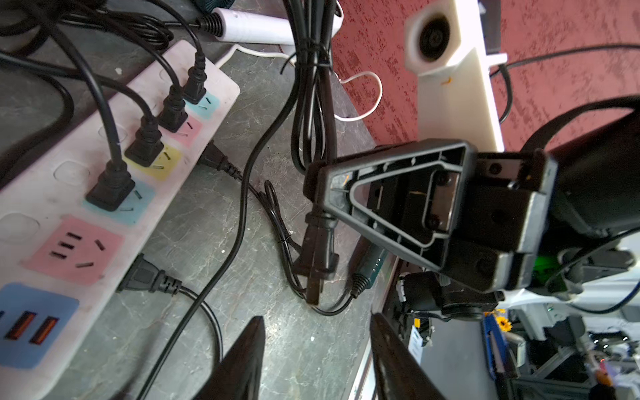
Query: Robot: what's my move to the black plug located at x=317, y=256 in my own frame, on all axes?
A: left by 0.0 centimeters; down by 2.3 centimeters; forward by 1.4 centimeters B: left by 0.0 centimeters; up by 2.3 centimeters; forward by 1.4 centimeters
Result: B
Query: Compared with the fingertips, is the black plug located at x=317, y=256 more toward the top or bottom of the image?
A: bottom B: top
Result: B
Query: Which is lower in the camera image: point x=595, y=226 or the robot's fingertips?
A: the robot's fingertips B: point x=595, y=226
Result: A
